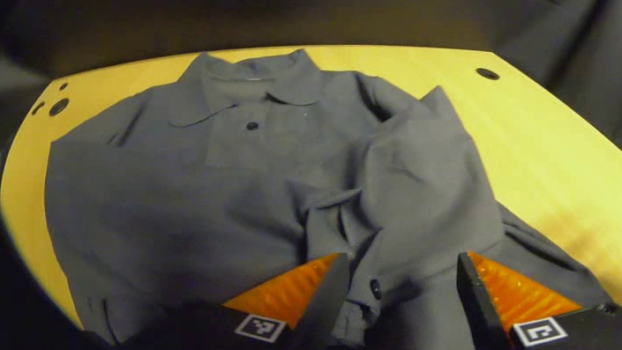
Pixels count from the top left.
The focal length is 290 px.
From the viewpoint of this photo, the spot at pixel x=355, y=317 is 16.5 centimetres away.
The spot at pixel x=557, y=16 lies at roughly 39.3 centimetres from the camera.
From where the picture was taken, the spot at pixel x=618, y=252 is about 17.4 centimetres away.
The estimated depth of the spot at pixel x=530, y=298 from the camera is 7.4 centimetres.
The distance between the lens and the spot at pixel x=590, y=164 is 27.6 centimetres.
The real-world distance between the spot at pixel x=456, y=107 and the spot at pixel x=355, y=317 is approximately 35.5 centimetres.
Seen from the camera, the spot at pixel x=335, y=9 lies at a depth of 40.5 centimetres.
